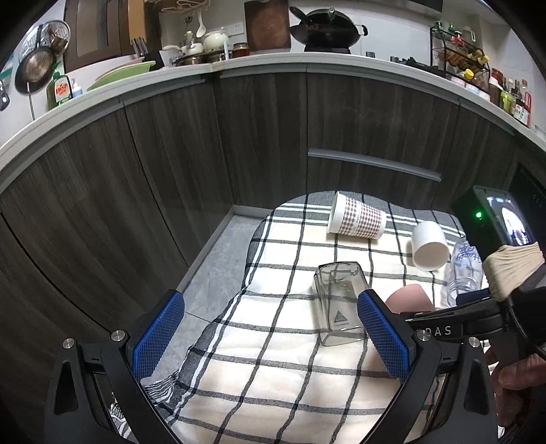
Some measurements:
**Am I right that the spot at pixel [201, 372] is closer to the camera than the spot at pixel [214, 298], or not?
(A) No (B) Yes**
(B) Yes

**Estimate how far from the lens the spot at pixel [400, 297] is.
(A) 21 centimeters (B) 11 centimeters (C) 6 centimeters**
(A) 21 centimeters

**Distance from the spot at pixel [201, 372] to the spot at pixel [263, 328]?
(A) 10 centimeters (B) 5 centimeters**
(A) 10 centimeters

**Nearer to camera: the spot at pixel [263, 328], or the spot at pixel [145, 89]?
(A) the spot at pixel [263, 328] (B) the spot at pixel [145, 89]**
(A) the spot at pixel [263, 328]

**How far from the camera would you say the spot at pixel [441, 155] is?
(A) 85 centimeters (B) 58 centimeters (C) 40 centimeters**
(B) 58 centimeters

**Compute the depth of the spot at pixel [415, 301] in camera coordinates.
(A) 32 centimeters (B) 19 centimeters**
(B) 19 centimeters

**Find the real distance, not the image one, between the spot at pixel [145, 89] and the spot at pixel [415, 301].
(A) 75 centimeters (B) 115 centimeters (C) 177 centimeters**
(A) 75 centimeters

